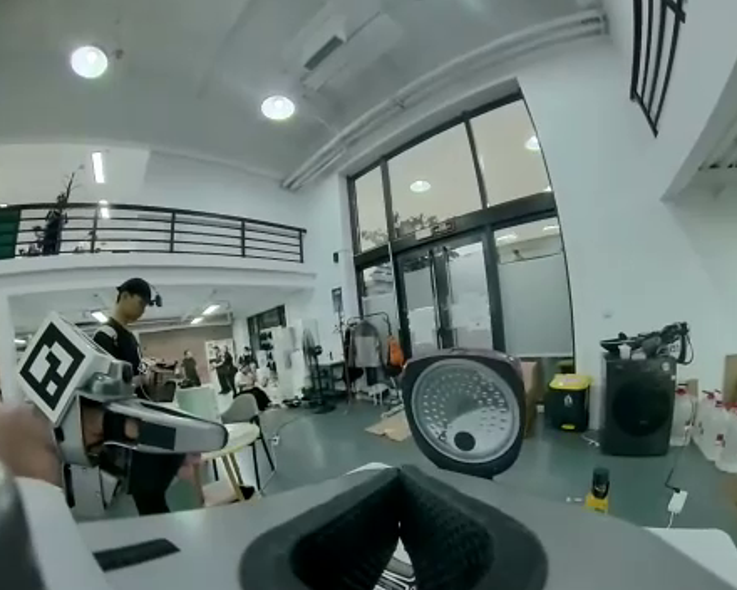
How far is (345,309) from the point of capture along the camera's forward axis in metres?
4.566

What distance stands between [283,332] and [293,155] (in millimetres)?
3551

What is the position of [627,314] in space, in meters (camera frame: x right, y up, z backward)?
(2.608, -0.082, -1.816)

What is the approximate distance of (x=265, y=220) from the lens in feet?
15.538

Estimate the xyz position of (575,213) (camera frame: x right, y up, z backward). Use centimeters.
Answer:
(224.3, 100.3, -227.9)

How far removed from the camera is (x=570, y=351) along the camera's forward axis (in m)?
2.390

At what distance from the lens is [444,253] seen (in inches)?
143.64

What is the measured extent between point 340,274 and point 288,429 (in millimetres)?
2746

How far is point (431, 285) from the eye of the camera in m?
3.792

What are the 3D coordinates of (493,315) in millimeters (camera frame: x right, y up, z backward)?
(1646, -243, -3102)

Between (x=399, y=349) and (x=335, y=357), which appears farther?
(x=335, y=357)

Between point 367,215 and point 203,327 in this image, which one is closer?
point 367,215

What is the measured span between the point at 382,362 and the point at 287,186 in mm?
4042

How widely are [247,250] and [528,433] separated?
196.49 inches

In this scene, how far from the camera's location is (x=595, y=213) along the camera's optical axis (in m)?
2.109

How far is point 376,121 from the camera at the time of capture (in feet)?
12.552

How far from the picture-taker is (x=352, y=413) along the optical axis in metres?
3.595

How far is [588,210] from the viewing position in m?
2.165

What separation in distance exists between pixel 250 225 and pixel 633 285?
557.5cm

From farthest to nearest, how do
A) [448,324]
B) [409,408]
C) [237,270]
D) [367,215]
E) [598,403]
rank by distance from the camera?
[367,215] > [237,270] > [448,324] > [598,403] > [409,408]

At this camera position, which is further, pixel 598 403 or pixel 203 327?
pixel 203 327

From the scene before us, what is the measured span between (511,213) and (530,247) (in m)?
0.497

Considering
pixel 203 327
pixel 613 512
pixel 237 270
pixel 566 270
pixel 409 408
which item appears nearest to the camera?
pixel 409 408
